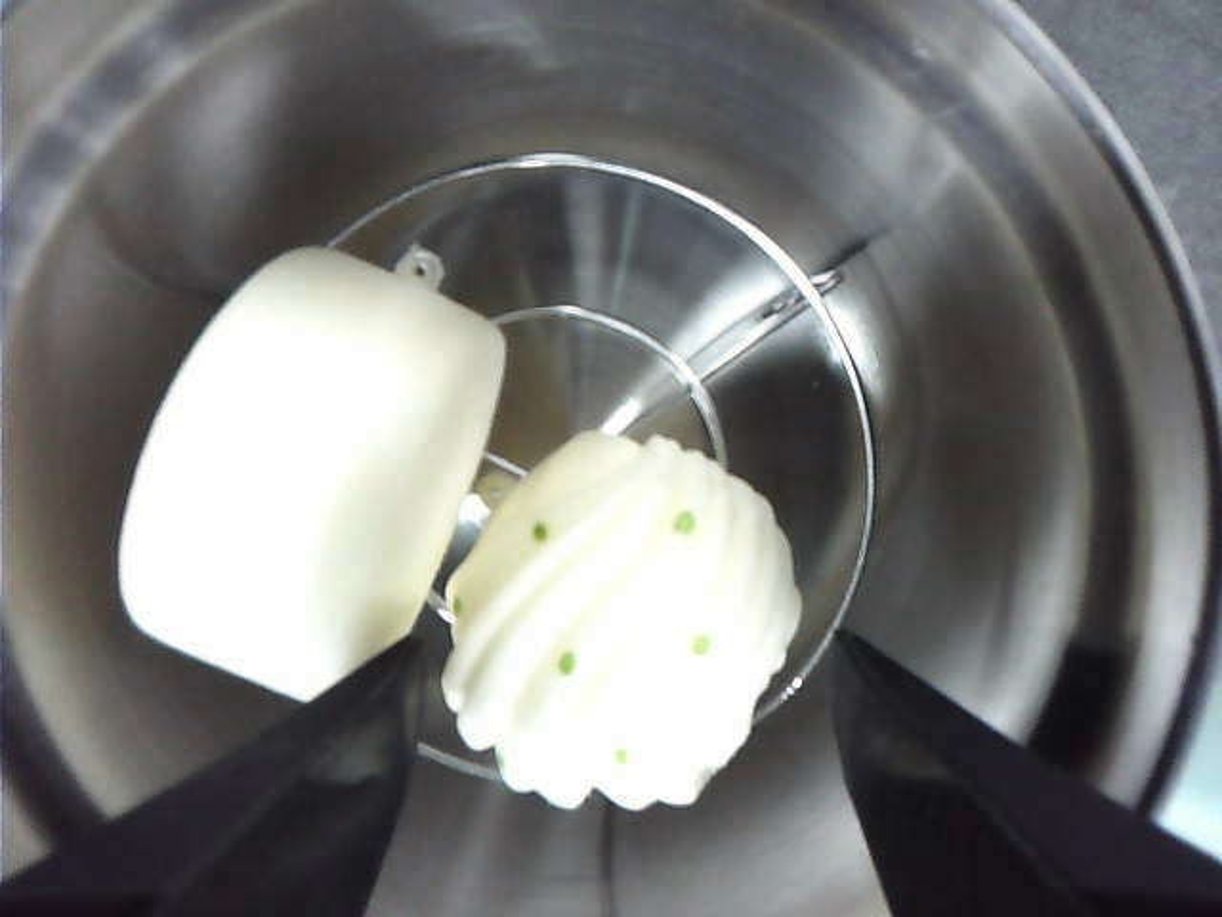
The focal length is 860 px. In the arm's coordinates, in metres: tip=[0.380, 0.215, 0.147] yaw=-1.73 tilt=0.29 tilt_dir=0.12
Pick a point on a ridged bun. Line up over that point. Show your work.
Ridged bun: at (619, 612)
Going straight down, the gripper lands at: (633, 662)
Gap right in the picture ≈ -0.001 m
Gap up in the picture ≈ 0.009 m
Picture right, in the arm's axes = (cos(yaw), sin(yaw)) = (cos(-1.73), sin(-1.73)) = (-0.159, -0.987)
Picture up, in the arm's axes = (-sin(yaw), cos(yaw)) = (0.987, -0.159)
Move = gap right × picture right + gap up × picture up = -0.001 × (-0.159, -0.987) + 0.009 × (0.987, -0.159) = (0.009, 0.000) m
Target = tip + move = (0.380, 0.215) + (0.009, 0.000) = (0.389, 0.215) m
Distance to move = √(0.009² + 0.000²) = 0.009 m
Lined up to begin with (within 0.02 m)? 0.009 < 0.02, so yes
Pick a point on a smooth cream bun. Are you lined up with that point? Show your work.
Smooth cream bun: at (306, 467)
Going straight down, the gripper lands at: (633, 662)
Gap right in the picture ≈ -0.039 m
Gap up in the picture ≈ 0.028 m
Picture right, in the arm's axes = (cos(yaw), sin(yaw)) = (cos(-1.73), sin(-1.73)) = (-0.159, -0.987)
Picture up, in the arm's axes = (-sin(yaw), cos(yaw)) = (0.987, -0.159)
Move = gap right × picture right + gap up × picture up = -0.039 × (-0.159, -0.987) + 0.028 × (0.987, -0.159) = (0.034, 0.034) m
Target = tip + move = (0.380, 0.215) + (0.034, 0.034) = (0.414, 0.249) m
Distance to move = √(0.034² + 0.034²) = 0.048 m
Lined up (within 0.02 m)? 0.048 ≥ 0.02, so no
